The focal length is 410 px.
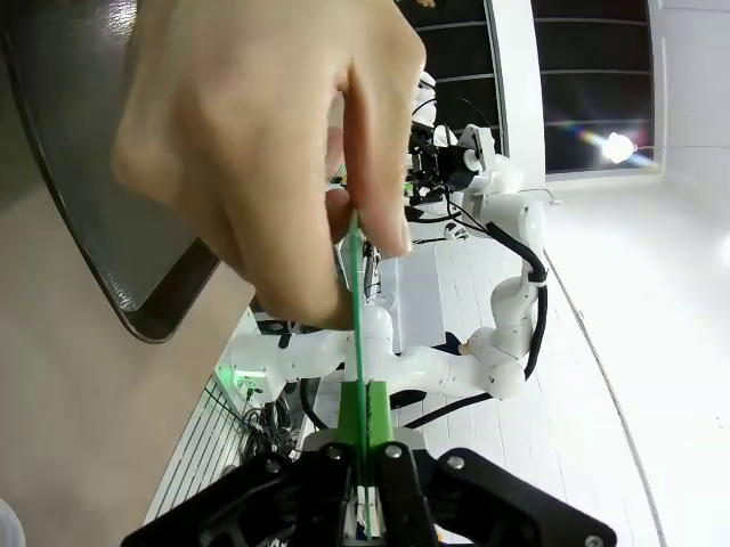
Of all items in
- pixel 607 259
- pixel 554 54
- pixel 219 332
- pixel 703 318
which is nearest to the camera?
pixel 219 332

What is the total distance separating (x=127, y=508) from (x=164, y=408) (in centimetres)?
16.2

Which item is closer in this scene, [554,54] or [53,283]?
[53,283]

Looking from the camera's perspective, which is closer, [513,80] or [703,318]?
[703,318]

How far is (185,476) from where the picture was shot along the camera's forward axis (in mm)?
712

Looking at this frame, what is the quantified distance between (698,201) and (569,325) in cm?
322.0

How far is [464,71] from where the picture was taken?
5.395 metres

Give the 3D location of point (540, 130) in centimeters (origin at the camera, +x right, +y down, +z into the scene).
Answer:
(257.9, -218.7, 544.2)

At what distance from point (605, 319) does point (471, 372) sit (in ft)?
9.546

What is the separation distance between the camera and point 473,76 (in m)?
5.399

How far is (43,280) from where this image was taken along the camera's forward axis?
33.9 cm

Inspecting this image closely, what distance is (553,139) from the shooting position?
5457 millimetres

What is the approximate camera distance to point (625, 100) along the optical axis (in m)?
4.886

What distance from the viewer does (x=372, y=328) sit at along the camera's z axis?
0.957 meters

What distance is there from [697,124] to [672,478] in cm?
450.9

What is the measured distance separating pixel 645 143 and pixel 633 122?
1.261 ft

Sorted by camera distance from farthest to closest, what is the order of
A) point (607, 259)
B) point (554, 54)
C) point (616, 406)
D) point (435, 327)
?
point (554, 54) → point (607, 259) → point (616, 406) → point (435, 327)

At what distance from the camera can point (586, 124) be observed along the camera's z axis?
5219 millimetres

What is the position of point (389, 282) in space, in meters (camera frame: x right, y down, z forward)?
(0.143, 0.022, 2.445)

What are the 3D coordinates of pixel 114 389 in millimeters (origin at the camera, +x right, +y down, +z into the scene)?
(-308, 136, 428)

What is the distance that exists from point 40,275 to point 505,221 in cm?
72.5

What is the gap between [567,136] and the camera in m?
5.384

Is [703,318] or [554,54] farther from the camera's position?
[554,54]
